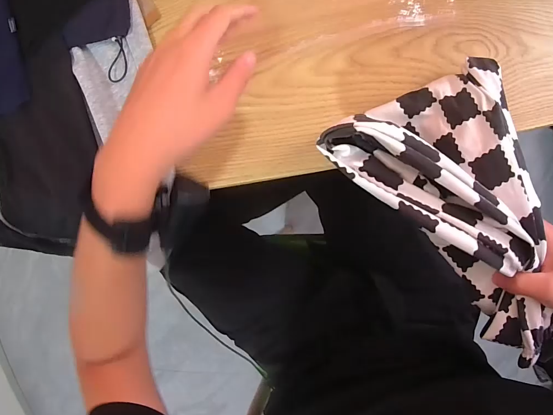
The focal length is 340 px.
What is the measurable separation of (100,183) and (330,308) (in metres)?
0.37

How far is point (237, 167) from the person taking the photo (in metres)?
0.35

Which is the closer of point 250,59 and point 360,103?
point 250,59

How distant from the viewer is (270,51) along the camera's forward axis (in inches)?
13.21

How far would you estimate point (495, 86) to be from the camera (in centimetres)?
26.1

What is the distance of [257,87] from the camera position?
0.34 m

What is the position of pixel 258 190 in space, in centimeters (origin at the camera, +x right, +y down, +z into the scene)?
(-2.7, -2.6, 52.6)

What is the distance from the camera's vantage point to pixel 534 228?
23.1cm

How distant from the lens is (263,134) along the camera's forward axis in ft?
1.14

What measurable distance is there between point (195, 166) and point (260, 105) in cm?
9.6

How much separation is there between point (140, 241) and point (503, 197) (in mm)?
295

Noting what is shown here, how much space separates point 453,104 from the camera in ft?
0.90

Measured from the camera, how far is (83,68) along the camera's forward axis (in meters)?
0.33

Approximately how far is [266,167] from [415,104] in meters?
0.16

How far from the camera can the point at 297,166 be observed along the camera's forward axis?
1.130ft

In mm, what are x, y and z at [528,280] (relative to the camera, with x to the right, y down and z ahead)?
(215, 76, 231)

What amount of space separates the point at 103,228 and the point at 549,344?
431 millimetres

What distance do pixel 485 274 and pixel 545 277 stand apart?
6.1cm

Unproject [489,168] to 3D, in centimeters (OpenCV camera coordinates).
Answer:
(18.6, -2.8, 25.3)
